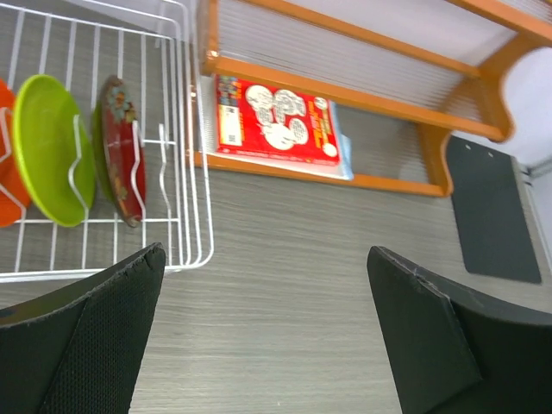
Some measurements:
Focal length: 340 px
What depth would a depth sensor at the camera report for the black mat at x=493, y=211? In mm, please. Number only.
708
From where the camera stands, is the spot at pixel x=105, y=262 or the spot at pixel x=163, y=129 closer?
spot at pixel x=105, y=262
Estimate the camera's range to the spot at pixel x=299, y=93. In mm, please. Number only.
556
What is the distance between the camera and the spot at pixel x=56, y=272? In mm, please. Number only.
360
How far from the camera would you say the spot at pixel x=352, y=341 is? In mm, please. Number only.
473
camera to the spot at pixel x=298, y=372 distance pls
In mm, please. Number only.
428
